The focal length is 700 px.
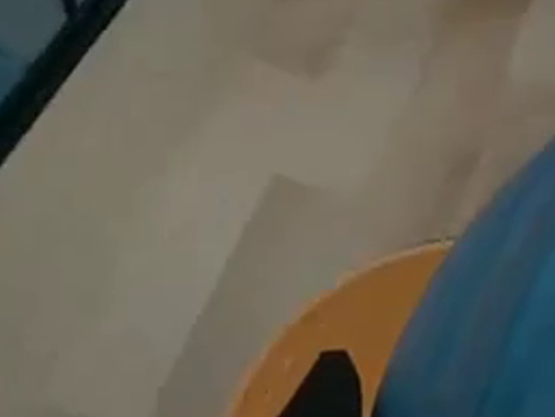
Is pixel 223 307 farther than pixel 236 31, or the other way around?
pixel 236 31

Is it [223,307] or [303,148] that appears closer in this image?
[223,307]

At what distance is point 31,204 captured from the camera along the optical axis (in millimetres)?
324

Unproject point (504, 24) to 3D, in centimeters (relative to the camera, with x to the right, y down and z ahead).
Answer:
(12.6, -10.1, 39.5)

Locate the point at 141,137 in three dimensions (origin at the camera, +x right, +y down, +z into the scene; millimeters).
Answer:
(-66, -34, 347)

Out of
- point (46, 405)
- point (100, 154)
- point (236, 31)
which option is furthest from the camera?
point (236, 31)

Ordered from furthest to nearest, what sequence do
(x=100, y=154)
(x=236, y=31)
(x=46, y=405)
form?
1. (x=236, y=31)
2. (x=100, y=154)
3. (x=46, y=405)

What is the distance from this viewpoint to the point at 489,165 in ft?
1.11

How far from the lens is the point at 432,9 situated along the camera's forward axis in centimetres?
40.1

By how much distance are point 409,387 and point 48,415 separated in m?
0.22

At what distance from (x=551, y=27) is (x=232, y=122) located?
18.9 cm

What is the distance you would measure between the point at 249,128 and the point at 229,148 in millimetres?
15

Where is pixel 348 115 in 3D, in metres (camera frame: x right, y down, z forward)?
(0.036, -0.046, 0.356)

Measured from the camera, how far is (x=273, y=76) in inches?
14.57

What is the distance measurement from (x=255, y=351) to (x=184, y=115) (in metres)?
0.13

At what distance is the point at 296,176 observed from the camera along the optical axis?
334 millimetres

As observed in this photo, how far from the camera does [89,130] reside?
13.71 inches

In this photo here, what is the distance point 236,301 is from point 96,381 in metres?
0.07

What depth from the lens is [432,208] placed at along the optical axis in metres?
0.33

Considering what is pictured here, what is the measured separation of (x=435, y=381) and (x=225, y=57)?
1.042ft

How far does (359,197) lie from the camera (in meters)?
0.33

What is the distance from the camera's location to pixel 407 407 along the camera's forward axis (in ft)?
0.27
